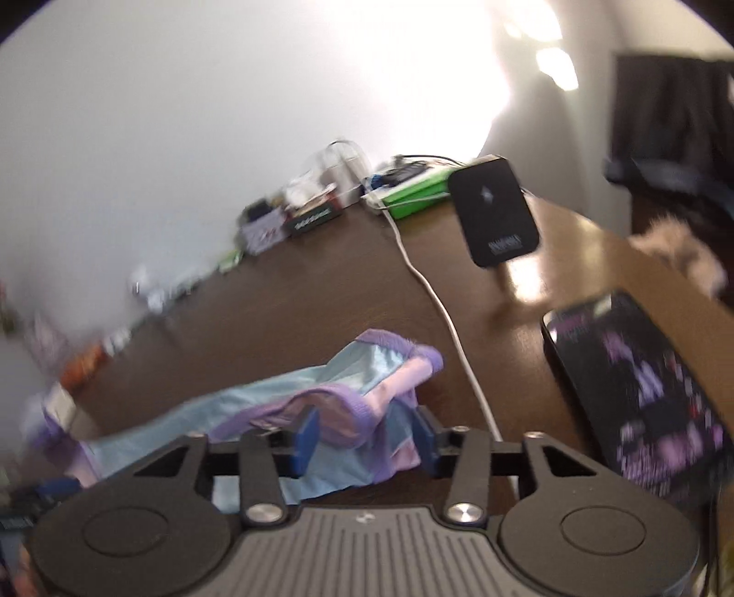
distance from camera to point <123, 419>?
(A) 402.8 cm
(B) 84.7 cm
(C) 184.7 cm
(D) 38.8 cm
D
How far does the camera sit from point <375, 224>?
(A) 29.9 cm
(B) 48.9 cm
B
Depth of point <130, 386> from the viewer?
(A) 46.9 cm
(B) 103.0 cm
A
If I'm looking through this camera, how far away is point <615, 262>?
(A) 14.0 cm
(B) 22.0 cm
B
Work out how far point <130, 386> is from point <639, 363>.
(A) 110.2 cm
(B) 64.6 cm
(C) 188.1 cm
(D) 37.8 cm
B
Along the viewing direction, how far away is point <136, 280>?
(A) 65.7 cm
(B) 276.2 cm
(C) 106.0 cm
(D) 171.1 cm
A
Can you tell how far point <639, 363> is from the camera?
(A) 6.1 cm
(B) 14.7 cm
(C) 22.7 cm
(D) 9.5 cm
B
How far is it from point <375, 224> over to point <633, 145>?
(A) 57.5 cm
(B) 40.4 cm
A
